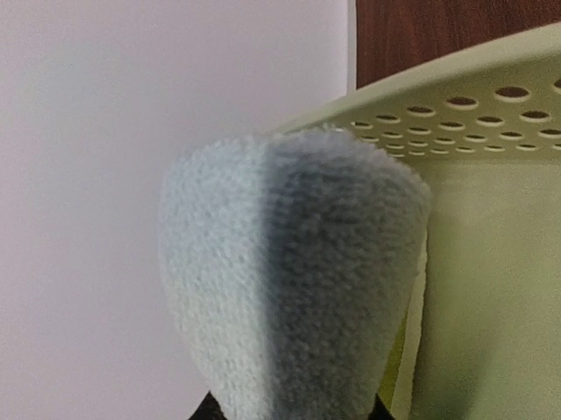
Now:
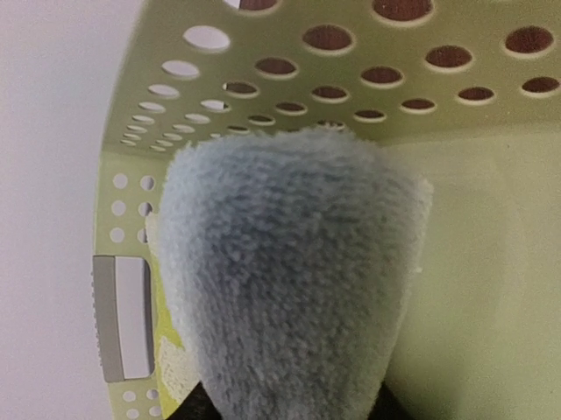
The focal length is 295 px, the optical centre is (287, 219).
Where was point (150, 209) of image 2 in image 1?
hidden
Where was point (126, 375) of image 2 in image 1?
hidden
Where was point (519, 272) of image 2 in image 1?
out of view
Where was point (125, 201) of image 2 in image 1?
hidden
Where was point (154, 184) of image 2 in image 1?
hidden
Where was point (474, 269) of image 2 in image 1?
out of view
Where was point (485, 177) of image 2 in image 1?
out of view
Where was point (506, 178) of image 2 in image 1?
out of view
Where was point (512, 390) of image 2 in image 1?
out of view
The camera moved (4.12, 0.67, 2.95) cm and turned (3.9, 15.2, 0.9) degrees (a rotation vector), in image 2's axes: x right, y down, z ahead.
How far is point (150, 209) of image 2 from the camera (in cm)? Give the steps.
Match in image 1: hidden, so can't triangulate
Estimated depth ≈ 14.7 cm
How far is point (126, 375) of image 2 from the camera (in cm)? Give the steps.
Match in image 1: hidden, so can't triangulate
Estimated depth ≈ 14.2 cm
